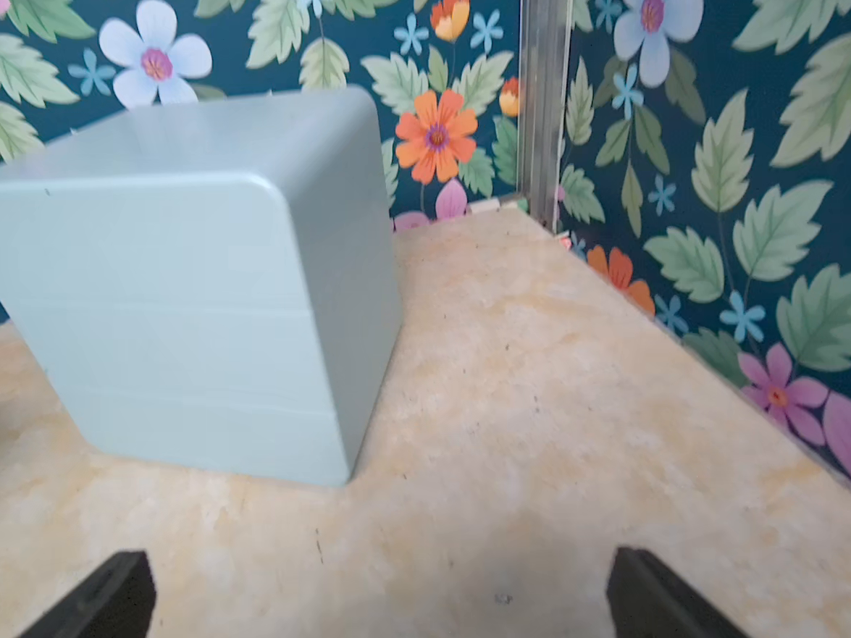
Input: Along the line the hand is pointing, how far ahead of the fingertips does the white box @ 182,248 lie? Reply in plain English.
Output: The white box @ 182,248 lies ahead of the gripper tips, along the gripper axis, by 124 millimeters.
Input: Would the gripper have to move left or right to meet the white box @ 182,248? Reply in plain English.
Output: Compared with the jaws, the white box @ 182,248 is off to the left.
